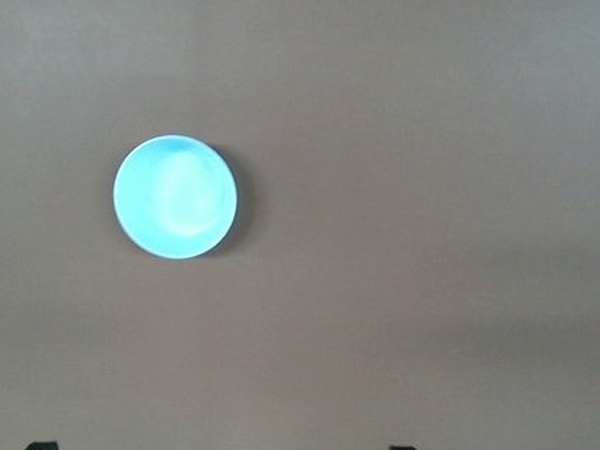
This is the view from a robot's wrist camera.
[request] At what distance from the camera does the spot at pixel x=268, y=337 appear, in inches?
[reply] Estimated at 23.7 inches.
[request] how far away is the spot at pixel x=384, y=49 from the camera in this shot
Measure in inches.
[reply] I'd say 21.3 inches.
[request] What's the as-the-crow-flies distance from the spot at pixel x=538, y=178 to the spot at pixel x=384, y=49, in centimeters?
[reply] Around 19.6 centimeters.
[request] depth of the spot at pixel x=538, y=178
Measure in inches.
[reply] The spot at pixel x=538, y=178 sits about 22.0 inches away.
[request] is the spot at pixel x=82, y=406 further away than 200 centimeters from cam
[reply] no
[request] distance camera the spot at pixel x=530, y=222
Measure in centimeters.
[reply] It's roughly 56.7 centimeters from the lens.
